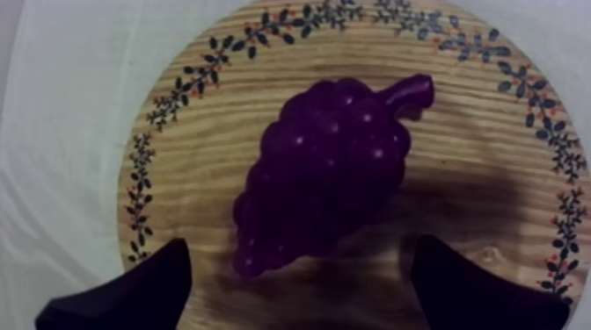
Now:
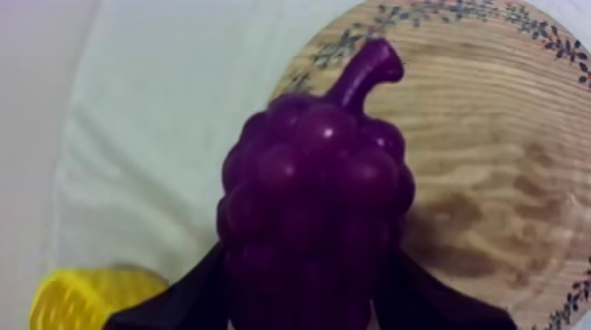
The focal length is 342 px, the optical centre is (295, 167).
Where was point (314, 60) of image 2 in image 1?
[154, 118]
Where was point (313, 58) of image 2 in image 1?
[153, 116]
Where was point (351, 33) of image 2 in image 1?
[184, 81]
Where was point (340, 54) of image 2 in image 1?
[176, 109]
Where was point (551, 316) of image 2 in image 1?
out of view
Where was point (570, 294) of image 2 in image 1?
out of view
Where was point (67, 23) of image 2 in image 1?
out of view
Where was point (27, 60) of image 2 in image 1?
out of view
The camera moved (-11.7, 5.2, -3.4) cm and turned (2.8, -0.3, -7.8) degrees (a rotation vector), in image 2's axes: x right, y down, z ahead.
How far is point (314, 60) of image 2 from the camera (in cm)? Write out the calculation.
Same point in image 1: (154, 118)
Lens distortion: too large to triangulate
Depth by eye ≈ 28.0 cm
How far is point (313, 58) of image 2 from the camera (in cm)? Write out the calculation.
Same point in image 1: (153, 116)
Lens distortion: too large to triangulate
Depth by eye ≈ 28.0 cm
